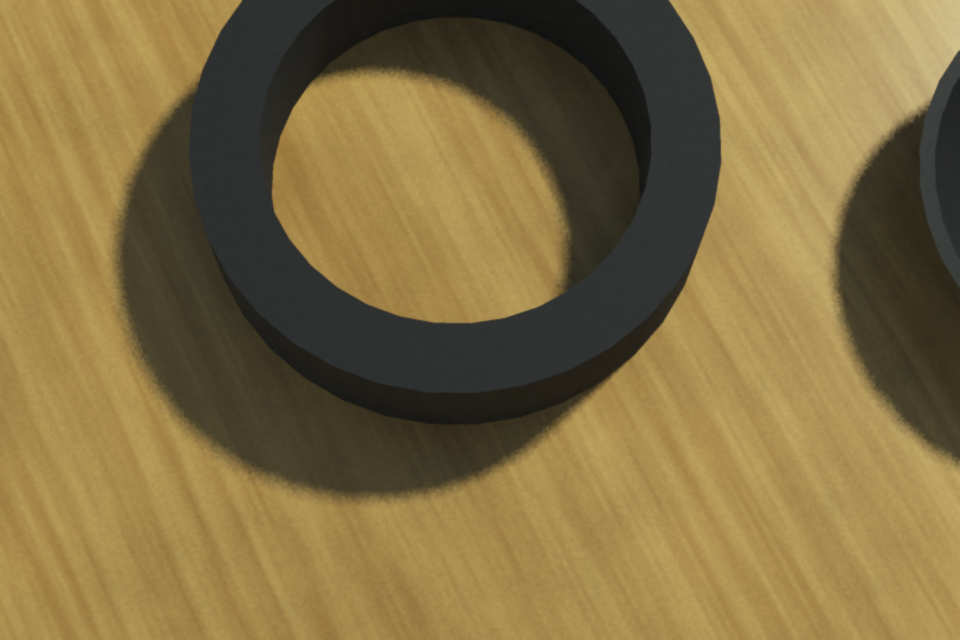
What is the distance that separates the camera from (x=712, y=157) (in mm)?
343

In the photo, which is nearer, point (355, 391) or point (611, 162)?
point (355, 391)

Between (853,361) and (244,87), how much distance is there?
0.133 metres

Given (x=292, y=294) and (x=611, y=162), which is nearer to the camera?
(x=292, y=294)

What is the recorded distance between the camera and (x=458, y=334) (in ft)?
1.087

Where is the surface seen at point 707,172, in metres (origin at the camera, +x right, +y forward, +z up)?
(0.044, 0.342, 0.028)

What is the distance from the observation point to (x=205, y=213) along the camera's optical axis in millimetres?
338

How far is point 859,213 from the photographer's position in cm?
36.5

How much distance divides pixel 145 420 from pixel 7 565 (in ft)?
0.125

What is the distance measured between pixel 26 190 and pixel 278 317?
7.0 centimetres

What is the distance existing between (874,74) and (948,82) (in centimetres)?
2.7

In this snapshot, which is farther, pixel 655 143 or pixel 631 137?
pixel 631 137

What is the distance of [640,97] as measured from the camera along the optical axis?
0.351 m

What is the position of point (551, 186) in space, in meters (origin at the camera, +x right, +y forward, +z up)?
(0.015, 0.366, 0.028)

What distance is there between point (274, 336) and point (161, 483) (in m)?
0.037

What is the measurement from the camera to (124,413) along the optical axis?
0.351 m

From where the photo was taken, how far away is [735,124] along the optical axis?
1.217 feet

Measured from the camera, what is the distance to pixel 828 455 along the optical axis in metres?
0.350

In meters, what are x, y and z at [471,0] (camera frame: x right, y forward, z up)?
(-0.002, 0.370, 0.067)

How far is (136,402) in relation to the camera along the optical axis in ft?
1.153

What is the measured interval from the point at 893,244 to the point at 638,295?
0.207 feet
